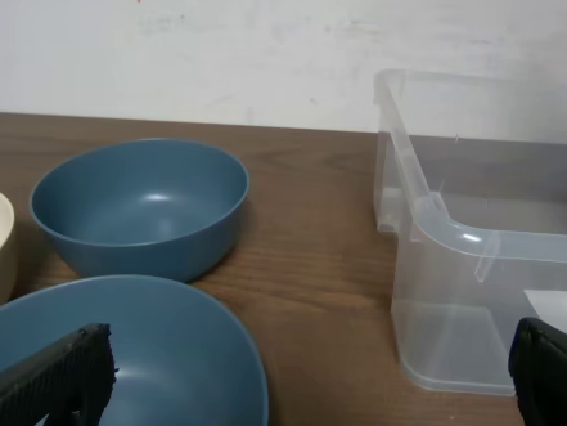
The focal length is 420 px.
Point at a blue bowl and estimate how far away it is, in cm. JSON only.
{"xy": [136, 205], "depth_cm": 40.1}
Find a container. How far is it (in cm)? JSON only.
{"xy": [496, 147], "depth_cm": 44.1}
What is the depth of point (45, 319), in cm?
24.4
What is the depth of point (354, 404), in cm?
25.4
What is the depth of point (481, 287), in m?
0.207
